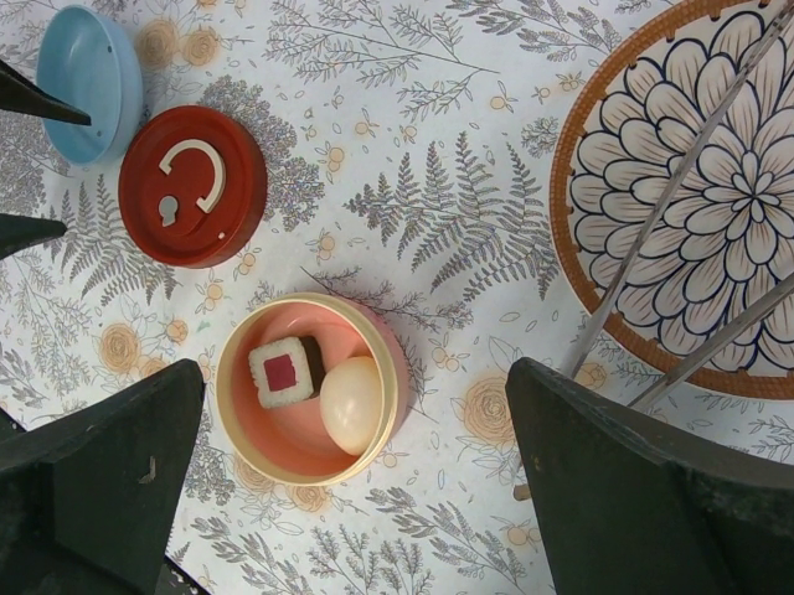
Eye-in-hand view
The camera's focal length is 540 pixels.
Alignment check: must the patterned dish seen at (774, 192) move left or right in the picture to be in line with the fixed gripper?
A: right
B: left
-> B
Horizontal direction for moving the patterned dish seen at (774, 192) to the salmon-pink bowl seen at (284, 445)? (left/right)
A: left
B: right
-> A
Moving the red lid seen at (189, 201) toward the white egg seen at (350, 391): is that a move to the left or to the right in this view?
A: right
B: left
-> A
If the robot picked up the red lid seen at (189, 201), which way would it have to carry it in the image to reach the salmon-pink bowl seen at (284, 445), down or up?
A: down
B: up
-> A
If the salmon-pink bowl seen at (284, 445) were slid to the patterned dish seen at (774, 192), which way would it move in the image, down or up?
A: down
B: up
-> B
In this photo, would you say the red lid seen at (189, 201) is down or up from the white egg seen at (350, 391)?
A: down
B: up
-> B
